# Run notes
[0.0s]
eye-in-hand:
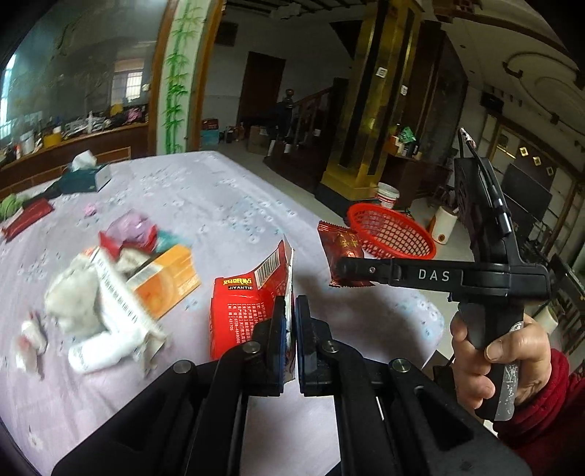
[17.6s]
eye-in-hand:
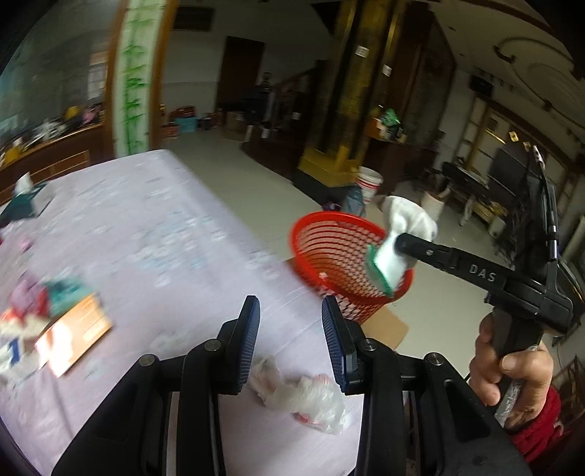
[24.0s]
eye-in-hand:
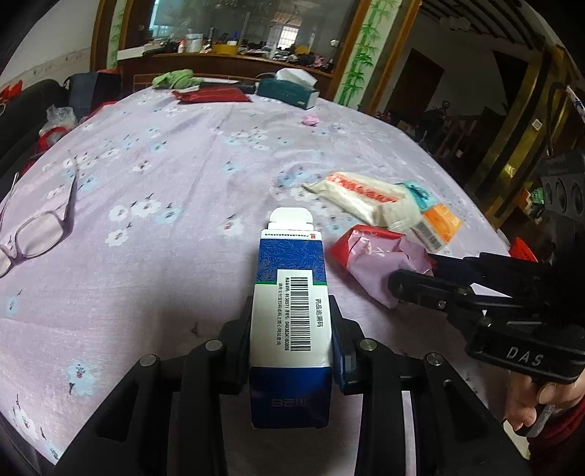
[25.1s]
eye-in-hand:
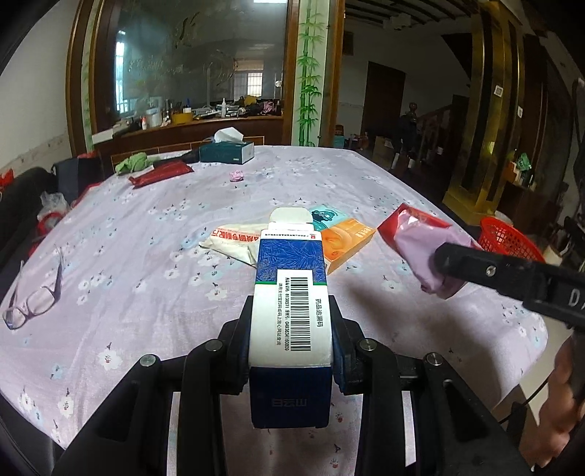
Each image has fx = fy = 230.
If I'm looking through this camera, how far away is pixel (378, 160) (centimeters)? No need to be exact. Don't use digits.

three hundred fifty-one centimetres

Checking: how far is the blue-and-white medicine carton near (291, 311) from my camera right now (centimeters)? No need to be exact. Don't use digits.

nine centimetres

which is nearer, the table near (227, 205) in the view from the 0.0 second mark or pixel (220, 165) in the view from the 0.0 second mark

the table near (227, 205) in the view from the 0.0 second mark

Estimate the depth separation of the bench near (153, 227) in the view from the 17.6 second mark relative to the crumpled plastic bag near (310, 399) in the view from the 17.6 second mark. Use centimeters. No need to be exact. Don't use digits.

fifteen centimetres

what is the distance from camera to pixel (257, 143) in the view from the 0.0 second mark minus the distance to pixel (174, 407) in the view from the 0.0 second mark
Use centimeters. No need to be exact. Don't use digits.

three hundred fifty-one centimetres

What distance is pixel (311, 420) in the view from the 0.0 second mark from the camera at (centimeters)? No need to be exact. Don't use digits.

fifteen centimetres

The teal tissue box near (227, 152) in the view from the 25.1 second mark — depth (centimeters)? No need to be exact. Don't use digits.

fifty-seven centimetres

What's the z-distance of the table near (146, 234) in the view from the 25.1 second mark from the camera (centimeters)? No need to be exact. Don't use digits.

thirty centimetres

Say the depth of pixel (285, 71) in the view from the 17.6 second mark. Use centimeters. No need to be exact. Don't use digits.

three hundred ninety-two centimetres

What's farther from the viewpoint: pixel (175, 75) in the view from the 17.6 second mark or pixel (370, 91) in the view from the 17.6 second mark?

pixel (175, 75) in the view from the 17.6 second mark

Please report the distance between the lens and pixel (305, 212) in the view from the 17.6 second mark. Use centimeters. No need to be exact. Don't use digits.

one hundred ninety-nine centimetres

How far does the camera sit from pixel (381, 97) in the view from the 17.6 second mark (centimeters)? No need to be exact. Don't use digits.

one hundred seventy centimetres

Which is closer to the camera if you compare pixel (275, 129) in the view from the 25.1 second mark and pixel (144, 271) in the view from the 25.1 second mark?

pixel (144, 271) in the view from the 25.1 second mark

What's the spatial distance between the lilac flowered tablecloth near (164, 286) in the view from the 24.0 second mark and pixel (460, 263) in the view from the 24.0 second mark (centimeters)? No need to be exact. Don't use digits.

twenty centimetres

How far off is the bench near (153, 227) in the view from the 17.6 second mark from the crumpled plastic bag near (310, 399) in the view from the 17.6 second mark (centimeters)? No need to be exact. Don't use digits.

thirty-four centimetres

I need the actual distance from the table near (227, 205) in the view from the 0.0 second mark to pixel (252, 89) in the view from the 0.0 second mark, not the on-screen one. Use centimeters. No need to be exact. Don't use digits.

four hundred eighty-seven centimetres

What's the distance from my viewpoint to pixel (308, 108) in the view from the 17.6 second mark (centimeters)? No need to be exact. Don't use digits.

two hundred ninety-four centimetres

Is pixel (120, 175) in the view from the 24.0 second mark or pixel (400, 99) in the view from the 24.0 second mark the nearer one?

pixel (120, 175) in the view from the 24.0 second mark

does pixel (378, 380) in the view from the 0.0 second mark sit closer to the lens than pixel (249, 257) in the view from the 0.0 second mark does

yes

